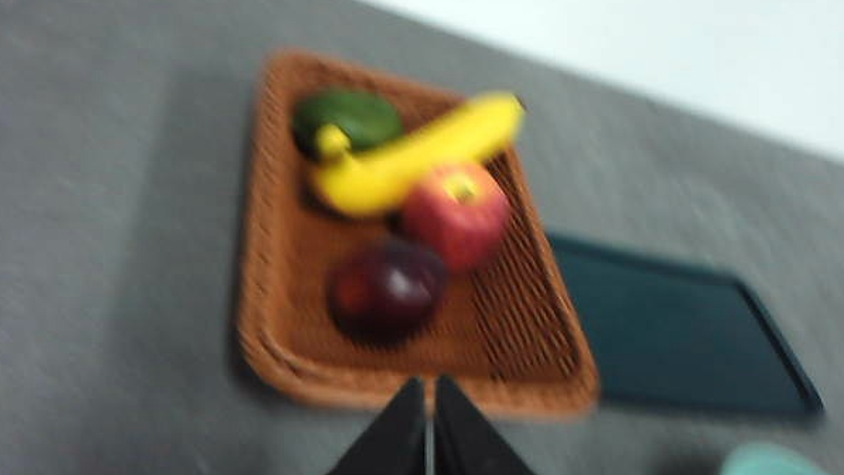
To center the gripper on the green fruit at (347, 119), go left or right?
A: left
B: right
A: left
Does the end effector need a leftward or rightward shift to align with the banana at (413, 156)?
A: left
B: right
A: left
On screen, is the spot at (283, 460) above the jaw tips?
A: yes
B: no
B: no
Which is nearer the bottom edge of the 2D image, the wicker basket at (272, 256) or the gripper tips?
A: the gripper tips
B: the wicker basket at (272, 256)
A: the gripper tips
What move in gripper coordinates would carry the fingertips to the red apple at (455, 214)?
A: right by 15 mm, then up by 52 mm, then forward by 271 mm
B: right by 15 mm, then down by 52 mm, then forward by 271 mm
B: right by 15 mm, then down by 52 mm, then forward by 271 mm
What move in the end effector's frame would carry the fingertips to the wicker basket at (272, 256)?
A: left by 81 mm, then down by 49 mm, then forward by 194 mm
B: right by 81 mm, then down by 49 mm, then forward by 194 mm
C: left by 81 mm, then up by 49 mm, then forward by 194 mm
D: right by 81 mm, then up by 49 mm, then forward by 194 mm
A: left by 81 mm, then down by 49 mm, then forward by 194 mm
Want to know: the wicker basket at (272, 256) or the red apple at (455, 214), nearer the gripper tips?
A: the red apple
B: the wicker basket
B: the wicker basket
